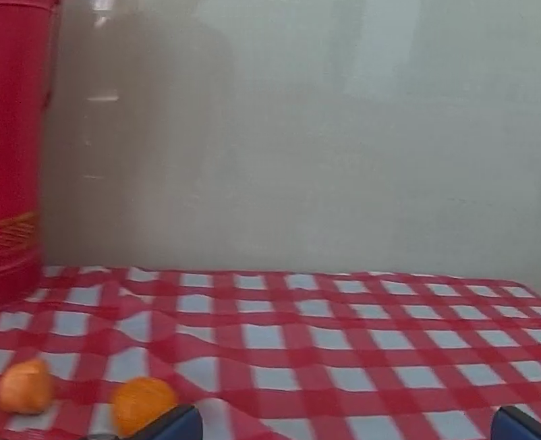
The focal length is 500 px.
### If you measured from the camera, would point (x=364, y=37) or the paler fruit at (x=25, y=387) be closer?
the paler fruit at (x=25, y=387)

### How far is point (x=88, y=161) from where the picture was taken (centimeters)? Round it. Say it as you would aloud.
fifty-two centimetres

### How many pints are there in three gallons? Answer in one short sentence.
There are 24 pints in three gallons.

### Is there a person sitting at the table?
No, nobody is visible.

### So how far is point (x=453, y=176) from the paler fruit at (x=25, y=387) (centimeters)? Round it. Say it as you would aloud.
fifty-two centimetres

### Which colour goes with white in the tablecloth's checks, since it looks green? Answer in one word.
Red

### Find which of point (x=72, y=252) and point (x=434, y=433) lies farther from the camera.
point (x=72, y=252)

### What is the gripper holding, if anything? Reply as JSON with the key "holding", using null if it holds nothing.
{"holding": null}

